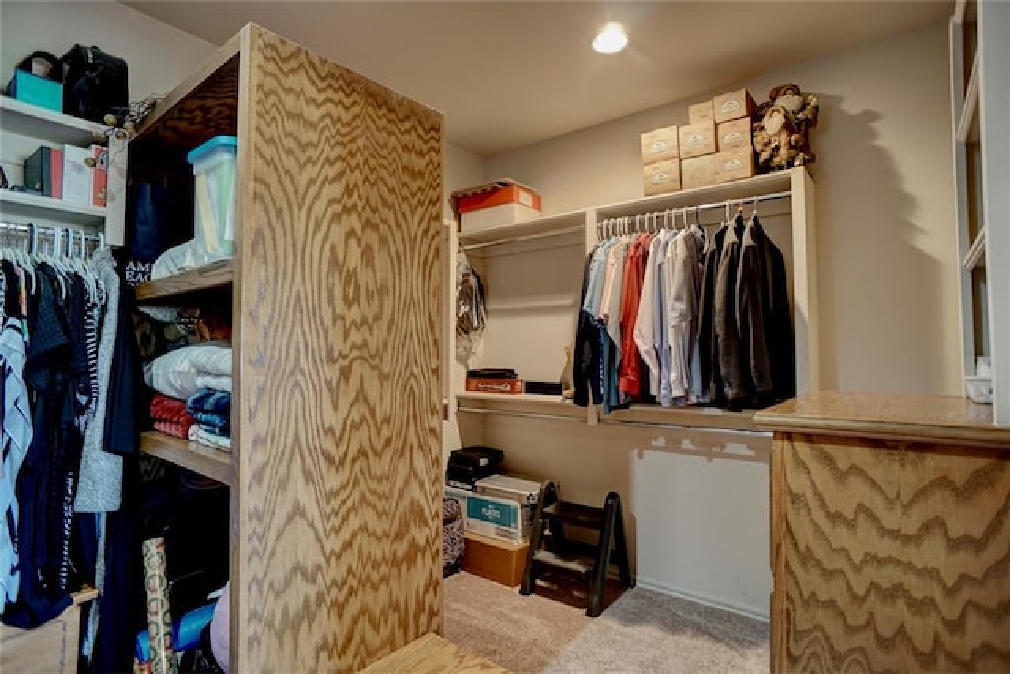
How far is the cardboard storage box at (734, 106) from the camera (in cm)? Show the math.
Edges: (712, 111), (755, 101)
Real size ≈ 19.4 cm
Size in the image = √((755 − 712)² + (111 − 101)²) = 44 px
Focal length ≈ 510 px
Depth = focal length × real size ÷ size in the image = 510 × 19.4 ÷ 44 = 224.9 cm
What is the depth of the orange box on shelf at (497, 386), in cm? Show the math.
Edges: (465, 385), (523, 386)
Real size ≈ 35.3 cm
Size in the image = √((523 − 465)² + (386 − 385)²) = 58 px
Depth = focal length × real size ÷ size in the image = 510 × 35.3 ÷ 58 = 310.4 cm
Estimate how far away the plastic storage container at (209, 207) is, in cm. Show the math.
Edges: (211, 137), (211, 262)
Real size ≈ 30.5 cm
Size in the image = 262 − 137 = 125 px
Depth = focal length × real size ÷ size in the image = 510 × 30.5 ÷ 125 = 124.4 cm
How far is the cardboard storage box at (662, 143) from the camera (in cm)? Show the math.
Edges: (660, 127), (660, 161)
Real size ≈ 16.5 cm
Size in the image = 161 − 127 = 34 px
Depth = focal length × real size ÷ size in the image = 510 × 16.5 ÷ 34 = 247.5 cm
